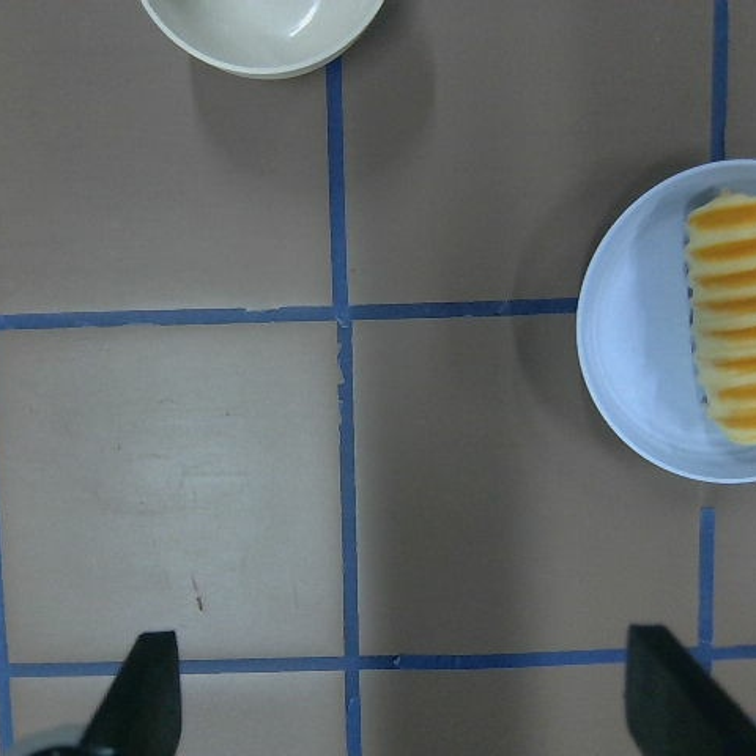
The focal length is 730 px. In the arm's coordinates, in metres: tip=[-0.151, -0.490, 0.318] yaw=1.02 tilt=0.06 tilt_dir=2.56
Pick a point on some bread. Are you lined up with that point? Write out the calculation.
Bread: at (748, 307)
Spot straight below the gripper: (363, 442)
Gap right in the picture ≈ 0.229 m
Gap up in the picture ≈ 0.082 m
Picture right, in the arm's axes = (cos(yaw), sin(yaw)) = (cos(1.02), sin(1.02)) = (0.523, 0.852)
Picture up, in the arm's axes = (-sin(yaw), cos(yaw)) = (-0.852, 0.523)
Move = gap right * picture right + gap up * picture up = 0.229 * (0.523, 0.852) + 0.082 * (-0.852, 0.523) = (0.050, 0.238) m
Goal = tip + move = (-0.151, -0.490) + (0.050, 0.238) = (-0.101, -0.252) m
Length of the move = sqrt(0.050^2 + 0.238^2) = 0.243 m
Lined up (within 0.02 m)? 0.243 >= 0.02, so no
